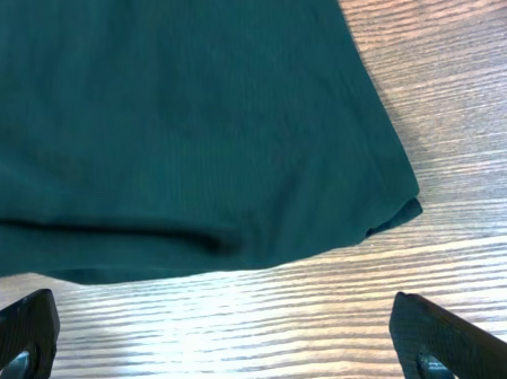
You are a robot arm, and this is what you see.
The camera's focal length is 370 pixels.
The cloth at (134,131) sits 0.254m from the camera.
